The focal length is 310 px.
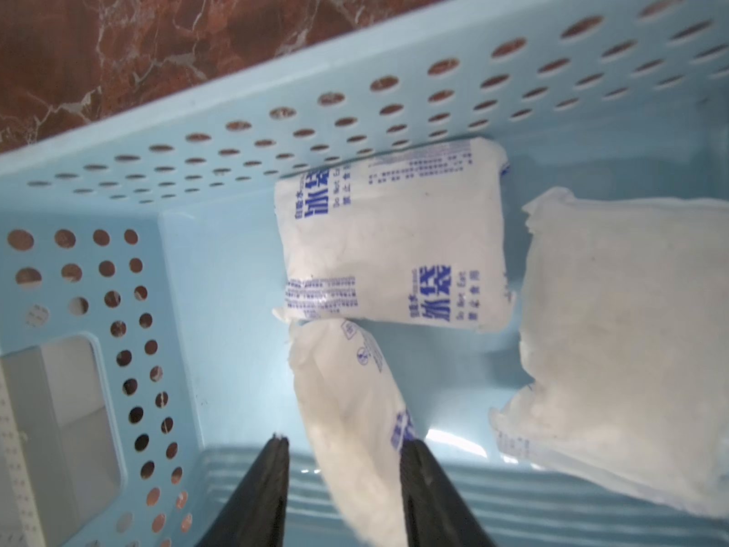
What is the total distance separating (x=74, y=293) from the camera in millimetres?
140

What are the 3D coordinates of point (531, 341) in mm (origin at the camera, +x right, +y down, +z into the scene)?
(62, 24, 119)

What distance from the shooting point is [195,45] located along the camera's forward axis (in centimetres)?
16.8

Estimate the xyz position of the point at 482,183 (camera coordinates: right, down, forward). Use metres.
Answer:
(0.042, -0.030, 0.114)

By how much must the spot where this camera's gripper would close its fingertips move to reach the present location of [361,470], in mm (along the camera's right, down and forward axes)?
(5, 14, 14)

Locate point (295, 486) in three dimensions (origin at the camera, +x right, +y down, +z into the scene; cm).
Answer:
(-4.3, 12.0, 18.3)

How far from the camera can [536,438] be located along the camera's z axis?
11.8 cm

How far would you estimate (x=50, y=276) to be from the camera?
131 millimetres

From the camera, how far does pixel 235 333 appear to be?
7.15 inches

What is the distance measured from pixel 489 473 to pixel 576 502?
3.9cm

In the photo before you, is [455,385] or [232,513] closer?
[232,513]

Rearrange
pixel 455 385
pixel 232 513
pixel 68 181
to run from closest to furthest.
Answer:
1. pixel 232 513
2. pixel 68 181
3. pixel 455 385

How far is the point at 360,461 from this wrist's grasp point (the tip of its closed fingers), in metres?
0.02

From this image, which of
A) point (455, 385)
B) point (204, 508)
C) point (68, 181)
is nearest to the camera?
point (68, 181)

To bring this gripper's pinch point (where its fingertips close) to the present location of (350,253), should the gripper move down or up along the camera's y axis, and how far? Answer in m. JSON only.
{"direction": "up", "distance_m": 0.059}

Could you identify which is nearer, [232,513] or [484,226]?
[232,513]

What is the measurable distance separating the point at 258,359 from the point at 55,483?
0.10 m

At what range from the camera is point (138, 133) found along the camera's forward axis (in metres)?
0.08

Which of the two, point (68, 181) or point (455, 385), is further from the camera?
point (455, 385)

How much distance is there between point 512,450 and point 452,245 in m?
0.08

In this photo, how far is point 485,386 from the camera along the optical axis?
6.10 inches

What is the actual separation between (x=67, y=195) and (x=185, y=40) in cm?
10.8

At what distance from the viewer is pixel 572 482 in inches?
6.05

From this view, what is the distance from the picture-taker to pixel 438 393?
16.0 cm

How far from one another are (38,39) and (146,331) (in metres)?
0.20

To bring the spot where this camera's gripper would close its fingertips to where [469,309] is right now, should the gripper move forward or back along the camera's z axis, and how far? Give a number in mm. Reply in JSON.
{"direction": "forward", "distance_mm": 21}

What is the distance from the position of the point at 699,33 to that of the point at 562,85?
28mm
